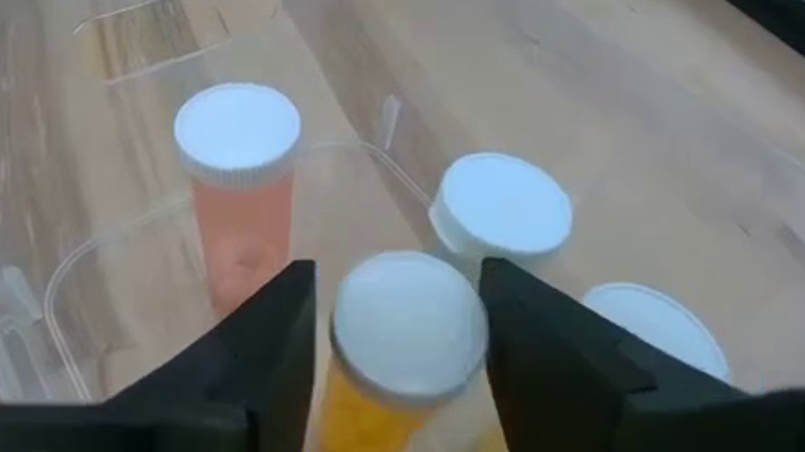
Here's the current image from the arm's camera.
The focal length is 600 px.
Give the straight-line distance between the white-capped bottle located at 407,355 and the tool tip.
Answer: about 2.1 cm
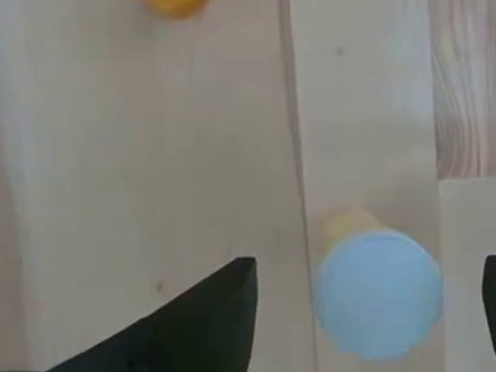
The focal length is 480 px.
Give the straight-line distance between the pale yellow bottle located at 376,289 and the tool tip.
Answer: about 1.4 cm
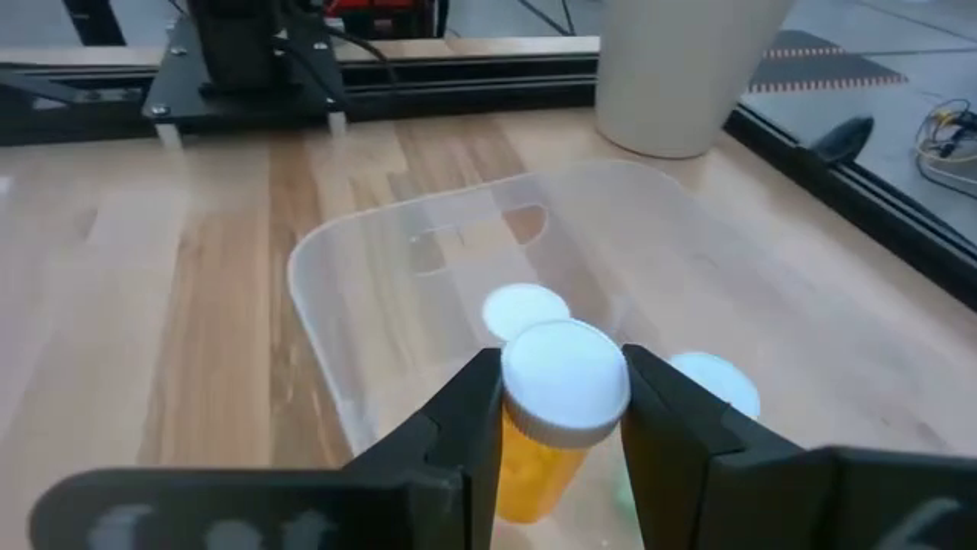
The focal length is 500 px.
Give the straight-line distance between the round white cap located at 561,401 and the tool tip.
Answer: about 1.9 cm
